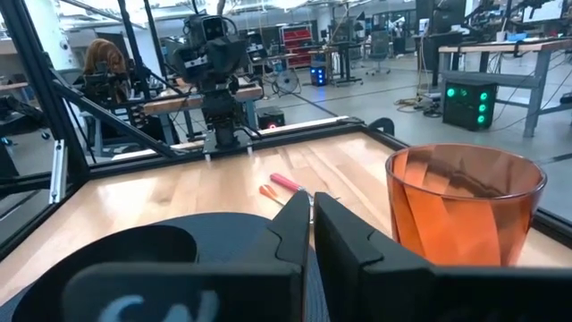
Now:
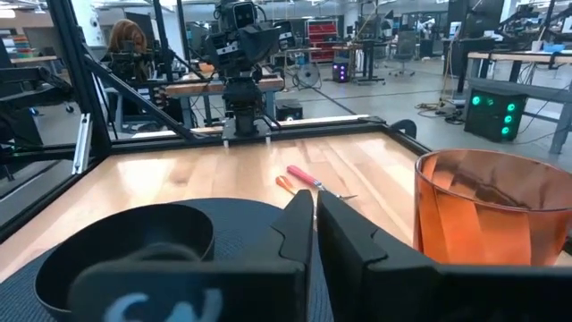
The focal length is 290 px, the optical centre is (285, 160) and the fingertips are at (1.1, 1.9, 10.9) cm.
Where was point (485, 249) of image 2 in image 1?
[456, 240]
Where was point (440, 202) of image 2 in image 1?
[411, 199]
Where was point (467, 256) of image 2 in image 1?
[441, 249]
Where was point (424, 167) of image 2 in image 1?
[394, 166]
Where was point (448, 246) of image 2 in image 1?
[422, 241]
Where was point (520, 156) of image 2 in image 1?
[483, 147]
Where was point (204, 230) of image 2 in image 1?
[188, 249]
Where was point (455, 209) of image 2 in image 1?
[425, 205]
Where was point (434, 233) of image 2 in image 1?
[408, 229]
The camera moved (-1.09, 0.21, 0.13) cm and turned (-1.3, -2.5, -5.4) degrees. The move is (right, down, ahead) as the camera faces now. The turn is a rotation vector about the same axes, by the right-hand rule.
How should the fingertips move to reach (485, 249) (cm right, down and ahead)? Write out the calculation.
In image 1: (456, 240)
Lens distortion: small
With the camera's turn undone = (456, 240) rotated by (1.3, 2.5, 5.4) degrees = (464, 252)
Disparity in x = 464 - 485 = -21 px
Pixels from centre = 464 - 285 = 179 px
Depth = (focal length * move right - pixels from centre * move ahead) / disparity = (290 * (-1.09) - 179 * 0.13) / (-21) = (-316.1 - 23.27) / (-21) = -339.37 / (-21) = 16.2 cm
Right of the camera ≈ 11.4 cm
Down from the camera ≈ 5.0 cm
From the fingertips = (right, down, depth) - fingertips = (11.4, 5.0, 16.2) - (1.1, 1.9, 10.9) = (10.3, 3.1, 5.3) cm
Is that point where the fingertips would close? no
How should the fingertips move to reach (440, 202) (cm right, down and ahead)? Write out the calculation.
In image 1: (411, 199)
Lens distortion: small
With the camera's turn undone = (411, 199) rotated by (1.3, 2.5, 5.4) degrees = (422, 206)
Disparity in x = 422 - 440 = -18 px
Pixels from centre = 422 - 285 = 137 px
Depth = (focal length * move right - pixels from centre * move ahead) / disparity = (290 * (-1.09) - 137 * 0.13) / (-18) = (-316.1 - 17.81) / (-18) = -333.91 / (-18) = 18.6 cm
Right of the camera = (x - centre x) * depth / focal length = (440 - 285) * 18.6 / 290 = 9.9 cm
Down from the camera = (y - centre y) * depth / focal length = (202 - 160) * 18.6 / 290 = 2.7 cm
From the fingertips = (right, down, depth) - fingertips = (9.9, 2.7, 18.6) - (1.1, 1.9, 10.9) = (8.8, 0.8, 7.7) cm
Is that point where the fingertips would close? no
